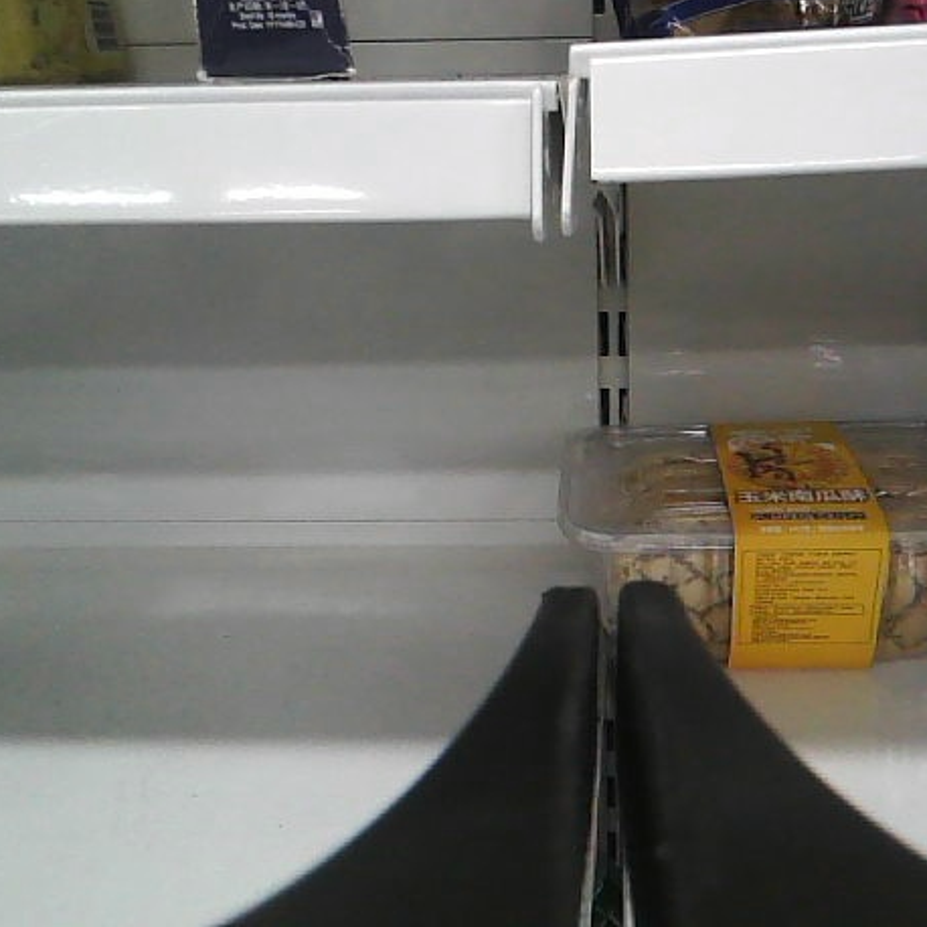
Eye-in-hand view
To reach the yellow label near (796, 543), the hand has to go right.
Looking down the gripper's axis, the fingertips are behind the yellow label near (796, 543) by 31.6 centimeters.
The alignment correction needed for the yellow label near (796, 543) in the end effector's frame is 9.5 centimeters to the right and 16.0 centimeters down.
